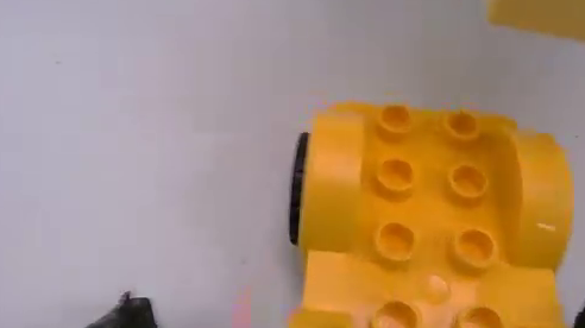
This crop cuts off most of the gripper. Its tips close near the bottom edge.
### Quick one: lateral offset from the jaws to the black wheel at [296, 178], in inches?
The arm's lateral step to align the jaws with the black wheel at [296, 178] is 0.5 inches to the left.

